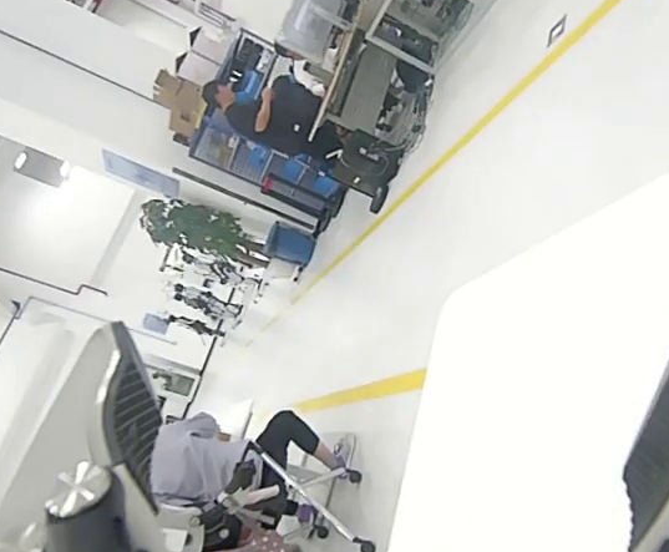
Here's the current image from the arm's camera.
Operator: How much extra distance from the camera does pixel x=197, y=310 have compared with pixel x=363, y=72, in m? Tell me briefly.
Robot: Just about 2.9 m.
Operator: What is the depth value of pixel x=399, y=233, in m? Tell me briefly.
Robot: 3.8 m, roughly.
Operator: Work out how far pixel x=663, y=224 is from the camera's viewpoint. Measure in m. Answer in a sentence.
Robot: The depth is 0.5 m.
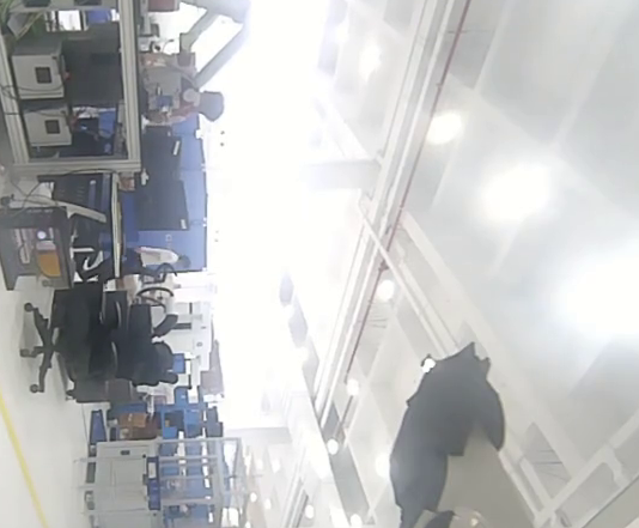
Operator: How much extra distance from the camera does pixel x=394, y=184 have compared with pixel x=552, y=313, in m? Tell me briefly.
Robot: Just about 1.6 m.
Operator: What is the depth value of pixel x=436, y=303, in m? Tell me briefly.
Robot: 6.9 m, roughly.
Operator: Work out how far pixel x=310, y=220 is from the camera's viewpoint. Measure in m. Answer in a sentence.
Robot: The depth is 7.5 m.
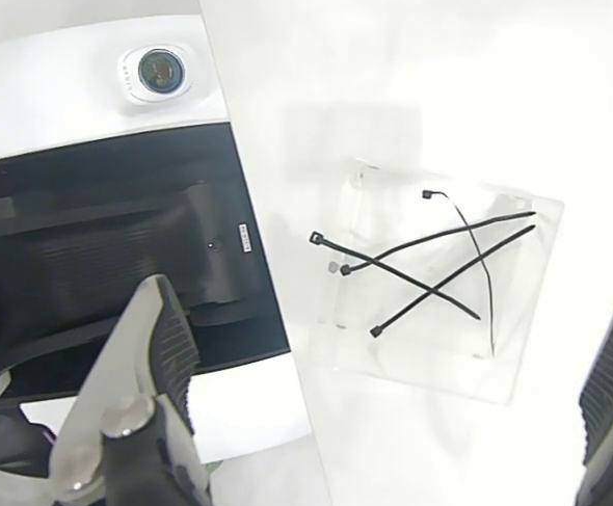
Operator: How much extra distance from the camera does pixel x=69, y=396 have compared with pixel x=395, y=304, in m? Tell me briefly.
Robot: Just about 0.4 m.
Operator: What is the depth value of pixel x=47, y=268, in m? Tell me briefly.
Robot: 0.6 m, roughly.
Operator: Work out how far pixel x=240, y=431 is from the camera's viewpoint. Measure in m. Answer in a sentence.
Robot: The depth is 0.7 m.
